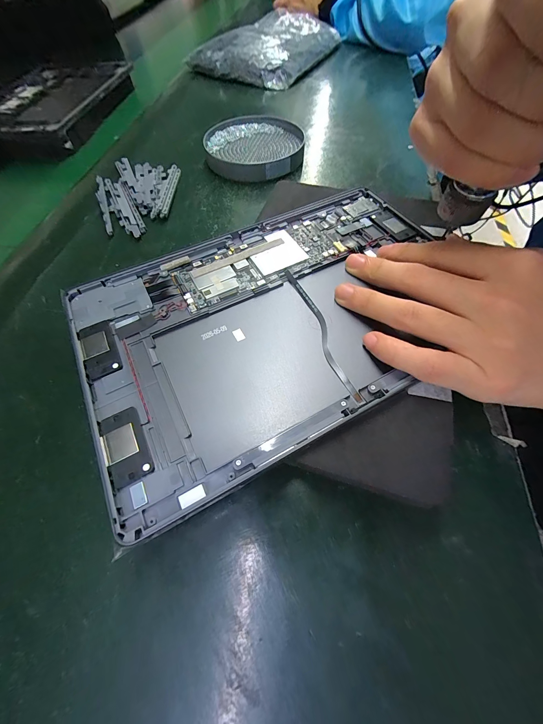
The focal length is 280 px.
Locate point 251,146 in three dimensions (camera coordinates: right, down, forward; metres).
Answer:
(-0.024, -0.258, 0.336)

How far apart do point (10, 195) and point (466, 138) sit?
474 millimetres

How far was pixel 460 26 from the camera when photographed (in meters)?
0.13

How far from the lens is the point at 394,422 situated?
14.7cm

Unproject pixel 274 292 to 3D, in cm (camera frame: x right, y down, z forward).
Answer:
(0.2, -4.9, 19.6)

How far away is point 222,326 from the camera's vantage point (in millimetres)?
181

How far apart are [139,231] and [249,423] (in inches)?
8.87

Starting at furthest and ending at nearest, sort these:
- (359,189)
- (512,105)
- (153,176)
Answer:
1. (153,176)
2. (359,189)
3. (512,105)

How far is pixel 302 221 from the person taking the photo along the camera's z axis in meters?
0.23

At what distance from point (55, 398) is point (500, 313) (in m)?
0.26

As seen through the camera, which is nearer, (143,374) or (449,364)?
(449,364)

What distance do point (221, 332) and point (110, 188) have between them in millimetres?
239

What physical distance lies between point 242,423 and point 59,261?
228 mm

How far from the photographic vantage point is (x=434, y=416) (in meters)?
0.15

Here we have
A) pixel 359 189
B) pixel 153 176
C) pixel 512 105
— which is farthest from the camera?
pixel 153 176

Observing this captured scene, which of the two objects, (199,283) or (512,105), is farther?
(199,283)

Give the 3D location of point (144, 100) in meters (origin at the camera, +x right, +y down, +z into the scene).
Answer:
(-0.215, -0.441, 0.474)

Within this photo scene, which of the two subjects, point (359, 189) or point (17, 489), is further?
point (359, 189)

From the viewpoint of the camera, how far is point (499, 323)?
0.14 metres

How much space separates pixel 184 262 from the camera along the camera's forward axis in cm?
20.9

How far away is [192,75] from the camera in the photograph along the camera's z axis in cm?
46.2

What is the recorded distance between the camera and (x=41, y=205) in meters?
0.37

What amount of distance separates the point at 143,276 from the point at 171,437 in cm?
12.4
